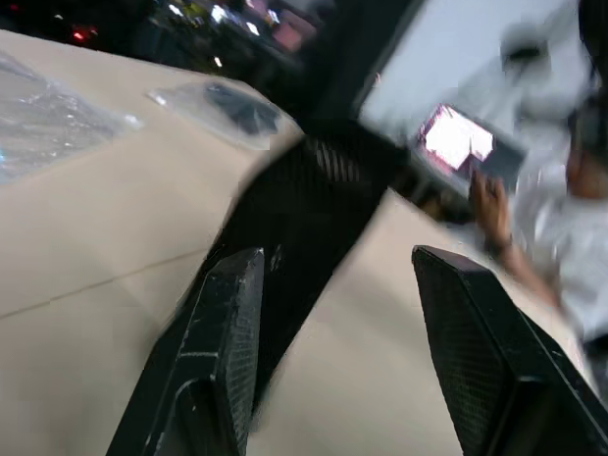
From where this photo was taken, how far away is the person located at x=567, y=219, in centimeters?
95.0 cm.
How far off is point x=430, y=318 from whoever took this picture, in centimeters?
9.0 cm.
Which is nearer to the camera, would you say: point x=57, y=290 or point x=527, y=235?
Point x=57, y=290.
How far away from the viewer does point x=211, y=316 sit, in centimeters?
6.5 cm.
Identify the one closer to the camera: point x=182, y=131 or point x=556, y=271.
Point x=182, y=131.
Find the distance between point x=483, y=204 and the camera. Use centimeters.
94.8 cm.
